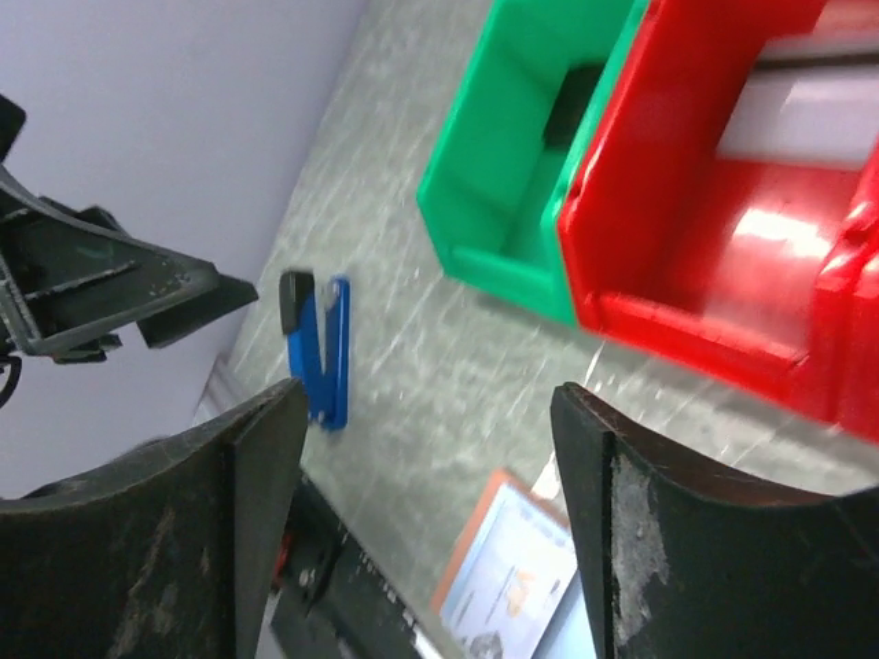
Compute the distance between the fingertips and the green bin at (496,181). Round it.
24 cm
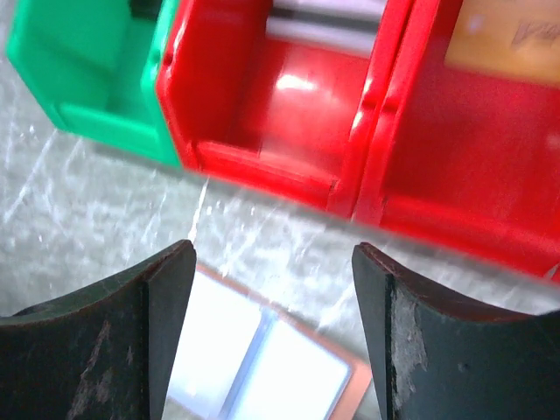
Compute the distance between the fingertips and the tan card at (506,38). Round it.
19 cm
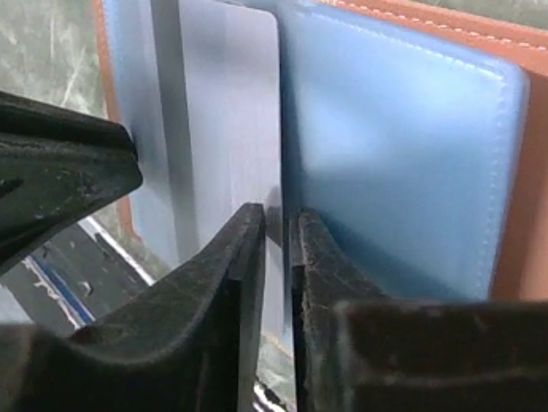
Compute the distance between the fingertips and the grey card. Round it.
4 cm
